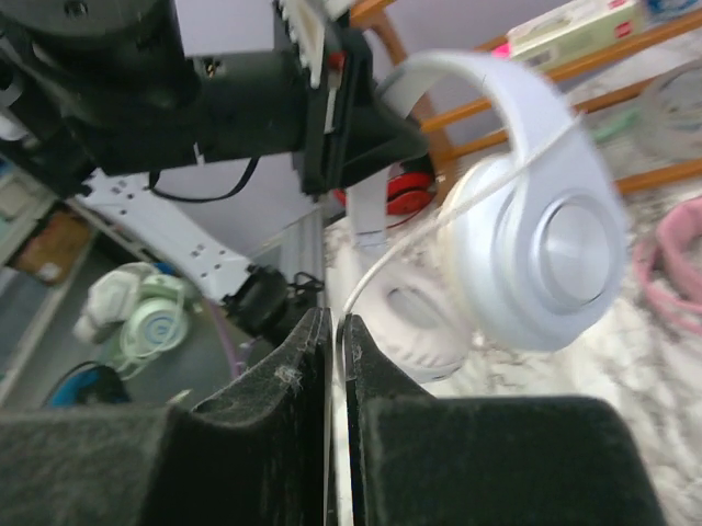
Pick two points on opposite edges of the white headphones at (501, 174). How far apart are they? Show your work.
Physical size ≈ 11.5 cm
Opposite edges: (478, 326), (519, 64)
Apparent size = √((519 − 478)² + (326 − 64)²) = 265 px
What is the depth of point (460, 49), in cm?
64.7
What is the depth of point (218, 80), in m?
0.212
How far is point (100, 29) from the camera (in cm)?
13.5
